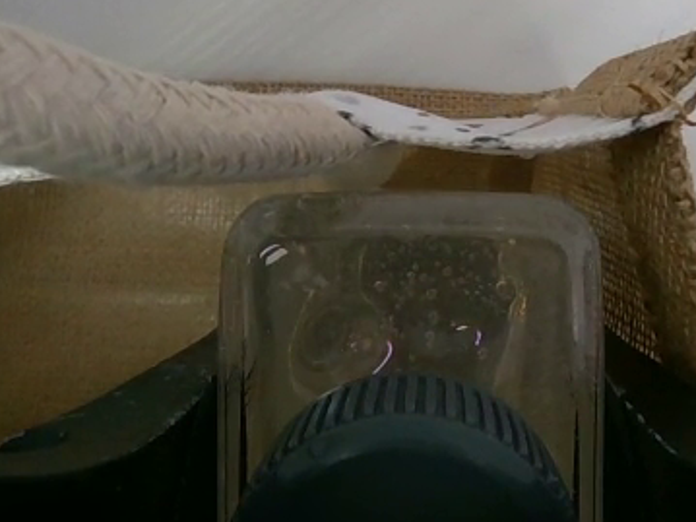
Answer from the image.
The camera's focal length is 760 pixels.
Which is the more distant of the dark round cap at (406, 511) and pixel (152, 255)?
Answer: pixel (152, 255)
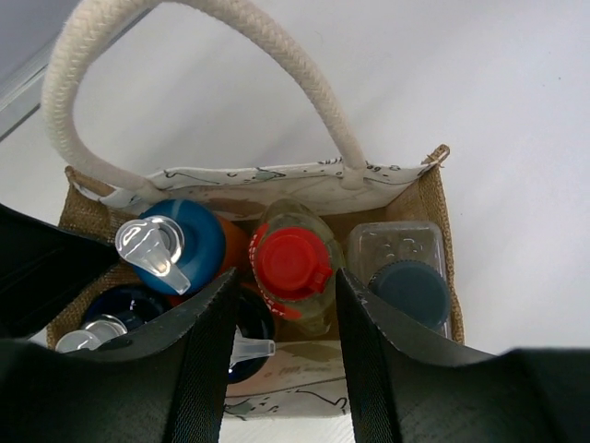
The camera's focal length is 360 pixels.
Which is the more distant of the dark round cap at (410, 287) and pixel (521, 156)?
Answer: pixel (521, 156)
